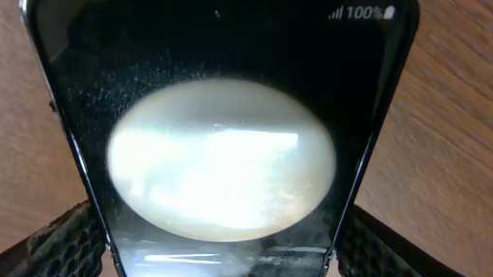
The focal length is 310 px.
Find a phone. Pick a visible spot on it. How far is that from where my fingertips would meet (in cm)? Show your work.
Where the fingertips would meet: at (223, 219), depth ~ 9.5 cm
Phone: at (221, 71), depth ~ 6.3 cm
Forward = object depth - fingertip depth = 6.3 - 9.5 = -3.2 cm
Right of the fingertips ~ 0.0 cm
Down from the fingertips ~ -4.1 cm
Distance = sqrt(forward**2 + right**2 + down**2) = sqrt((-3.2)**2 + 0.0**2 + (-4.1)**2) = 5.2 cm
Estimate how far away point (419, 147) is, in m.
0.136
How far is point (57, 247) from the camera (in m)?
0.067
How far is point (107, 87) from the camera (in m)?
0.064
